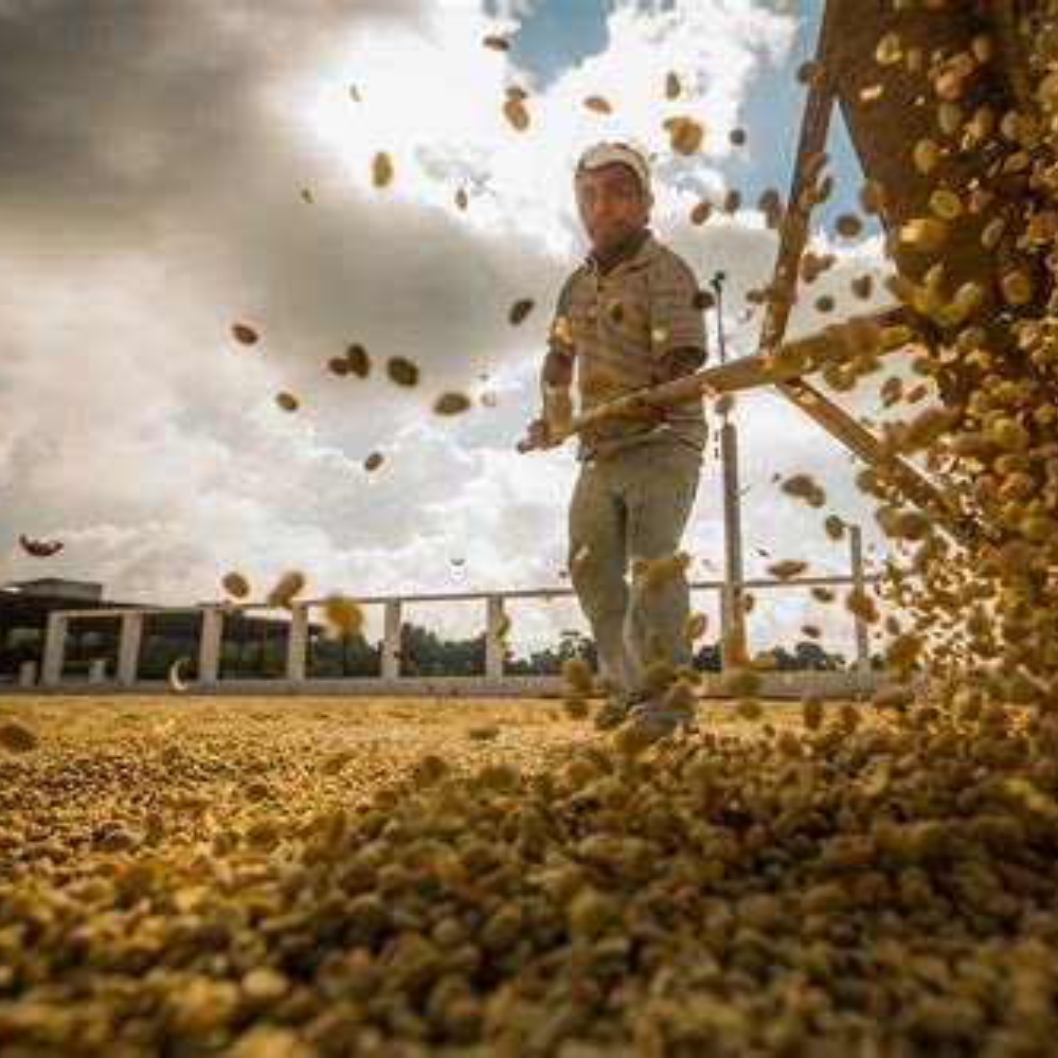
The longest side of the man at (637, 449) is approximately 171 cm.
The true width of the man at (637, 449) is 50 cm.
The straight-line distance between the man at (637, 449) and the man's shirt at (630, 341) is 35 cm.
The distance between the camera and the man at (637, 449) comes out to 269 cm.
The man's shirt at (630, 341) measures 45 cm across.
